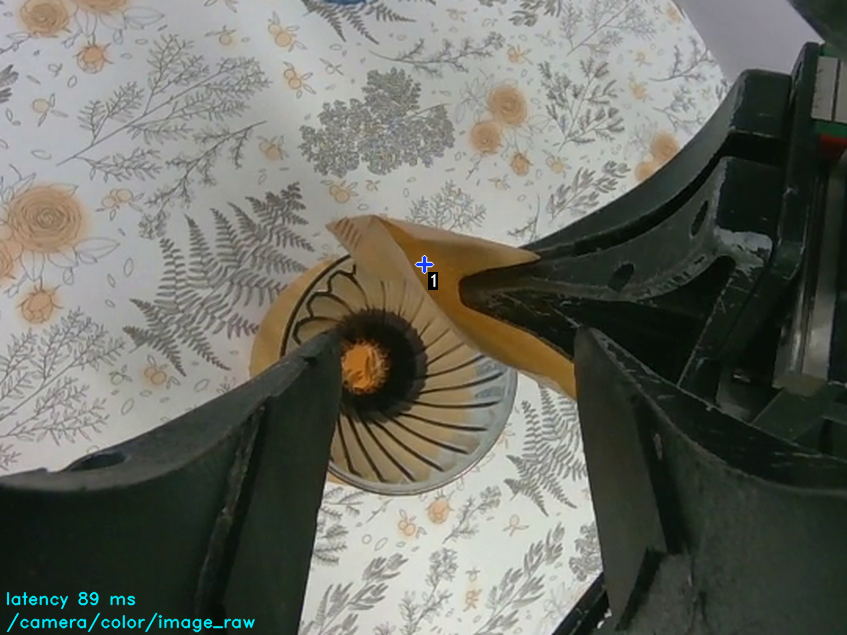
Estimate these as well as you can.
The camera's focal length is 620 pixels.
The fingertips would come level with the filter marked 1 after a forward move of 2 inches.
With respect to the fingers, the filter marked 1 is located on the left.
